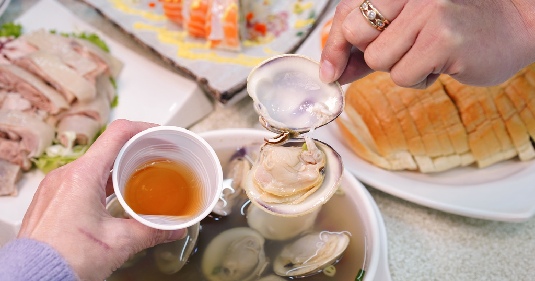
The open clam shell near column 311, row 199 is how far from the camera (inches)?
9.9 in
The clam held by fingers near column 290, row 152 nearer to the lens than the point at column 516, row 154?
yes
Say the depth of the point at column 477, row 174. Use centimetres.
39.7 cm
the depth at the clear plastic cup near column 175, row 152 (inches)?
10.5 in
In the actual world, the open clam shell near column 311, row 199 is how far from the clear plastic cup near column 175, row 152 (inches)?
3.6 in
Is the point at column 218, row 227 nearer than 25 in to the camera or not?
yes
